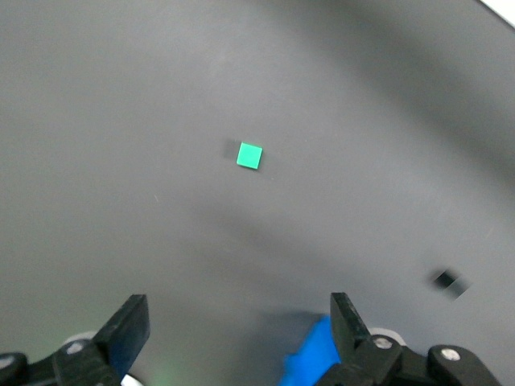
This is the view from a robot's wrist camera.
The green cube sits fifty-four centimetres from the camera.
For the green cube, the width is four centimetres.
